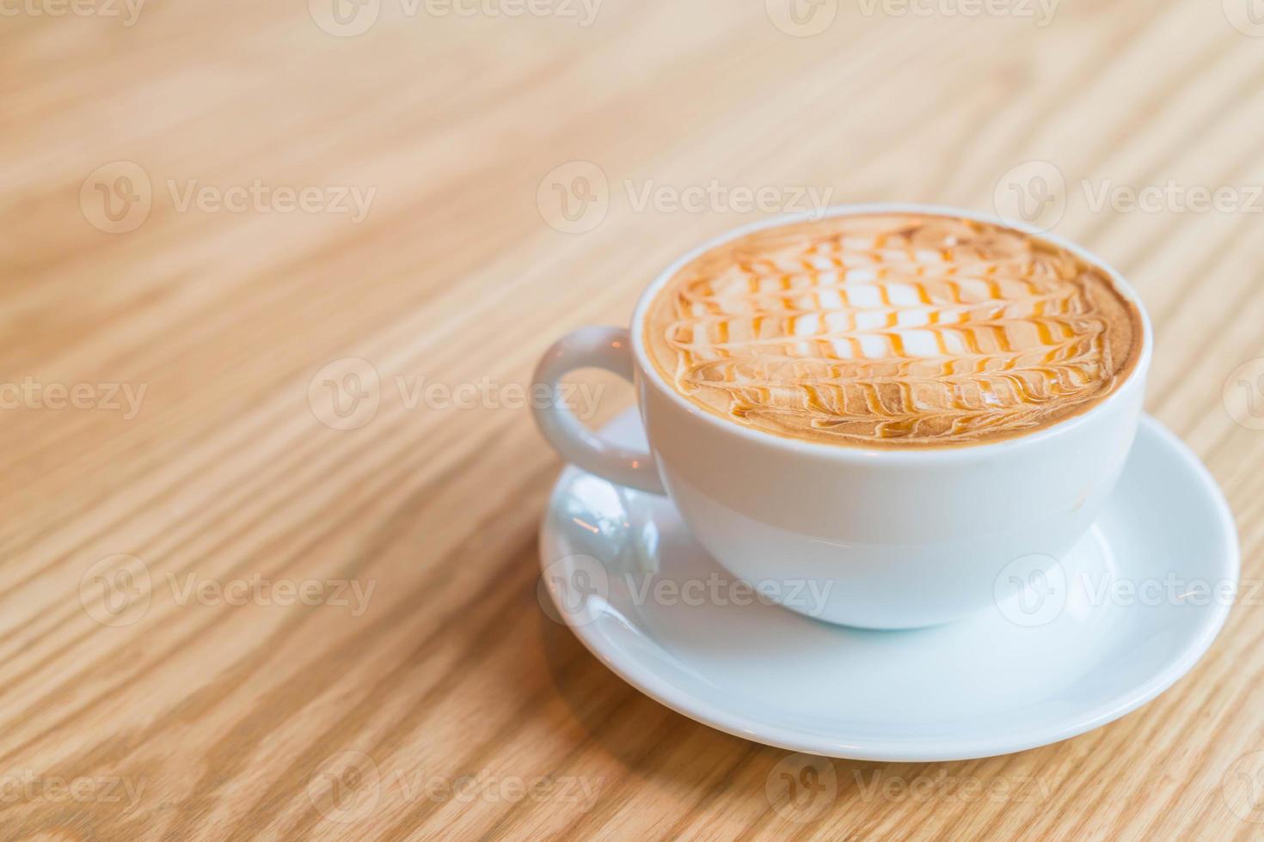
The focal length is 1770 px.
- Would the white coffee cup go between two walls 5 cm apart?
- No
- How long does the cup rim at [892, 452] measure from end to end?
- 11.0 cm
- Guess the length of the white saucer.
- 15.7 cm
